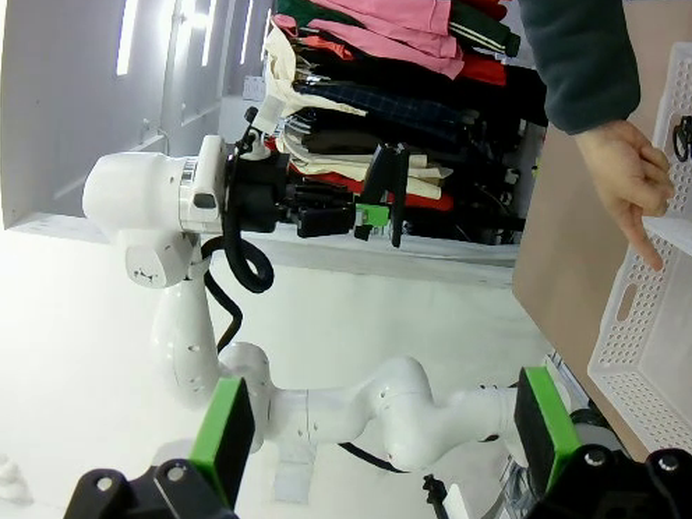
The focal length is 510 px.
Input: The point at [120, 374] and the point at [89, 159]: distance?
A: 0.6 metres
B: 1.3 metres
Output: B
Input: How far does the camera sit from the point at [339, 81]?
A: 0.9 metres
B: 1.8 metres
Output: B
Input: Quick one: depth of the point at [221, 225]?
A: 0.1 metres
B: 0.5 metres
C: 0.2 metres
D: 0.3 metres
Output: B
Input: How far does the point at [306, 84] lie from the point of view of this shot?
A: 8.5 metres
B: 1.8 metres
C: 18.4 metres
D: 3.9 metres
Output: B
Input: Does the point at [89, 159] appear closer to the camera than the point at [120, 374] in this picture?
A: No
B: Yes
Output: A
Input: What's the depth to the point at [370, 109]?
A: 1.8 metres
B: 4.5 metres
C: 2.8 metres
D: 7.0 metres
Output: A
Input: At what distance from the camera does the point at [39, 233] appear?
A: 1.9 metres
B: 3.6 metres
Output: A
